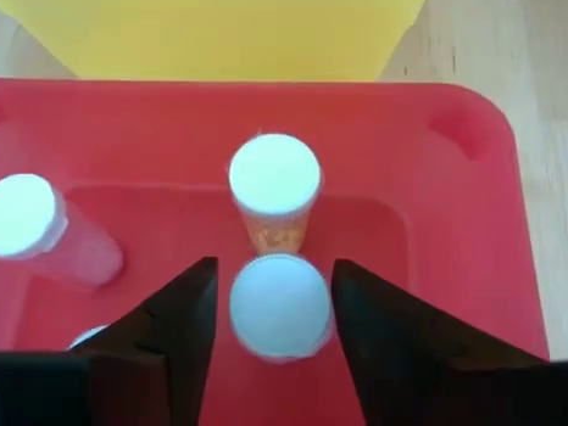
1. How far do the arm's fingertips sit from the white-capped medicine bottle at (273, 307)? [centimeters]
1.7 cm
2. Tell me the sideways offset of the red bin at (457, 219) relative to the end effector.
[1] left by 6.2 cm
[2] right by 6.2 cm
2
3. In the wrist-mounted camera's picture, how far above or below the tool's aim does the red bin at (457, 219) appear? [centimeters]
Up by 0.8 cm
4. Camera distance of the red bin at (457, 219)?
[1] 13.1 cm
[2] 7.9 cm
1
